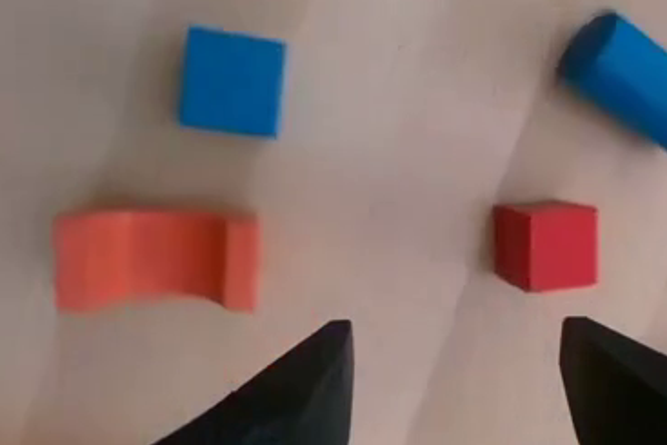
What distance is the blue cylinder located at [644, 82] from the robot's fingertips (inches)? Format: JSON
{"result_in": 6.2}
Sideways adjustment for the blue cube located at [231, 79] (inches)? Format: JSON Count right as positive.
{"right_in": -2.5}
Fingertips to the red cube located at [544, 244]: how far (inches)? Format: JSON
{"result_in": 4.6}
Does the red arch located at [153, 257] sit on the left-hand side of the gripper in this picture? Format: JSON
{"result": true}
